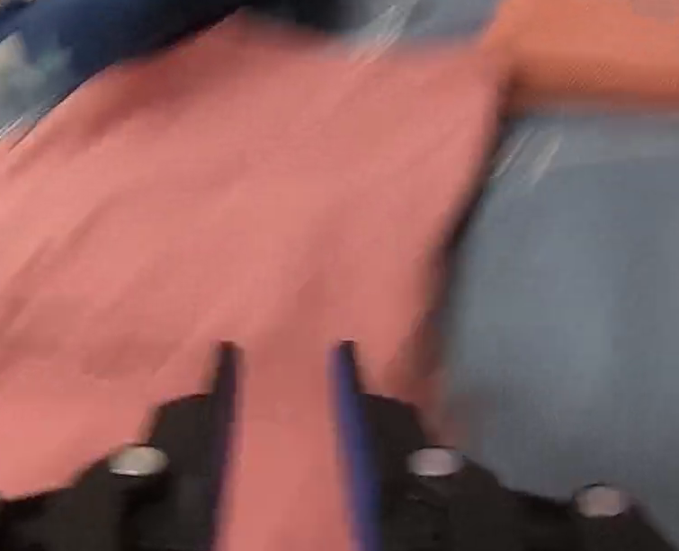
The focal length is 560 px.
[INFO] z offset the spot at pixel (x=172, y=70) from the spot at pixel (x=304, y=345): 0.098 metres
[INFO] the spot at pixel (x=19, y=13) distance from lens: 0.341 metres
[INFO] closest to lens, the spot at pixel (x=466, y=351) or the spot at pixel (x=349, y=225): The spot at pixel (x=466, y=351)
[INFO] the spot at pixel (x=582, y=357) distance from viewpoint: 0.154 metres
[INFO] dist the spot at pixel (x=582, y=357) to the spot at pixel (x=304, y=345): 0.088 metres
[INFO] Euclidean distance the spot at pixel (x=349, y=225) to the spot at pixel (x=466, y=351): 0.066 metres
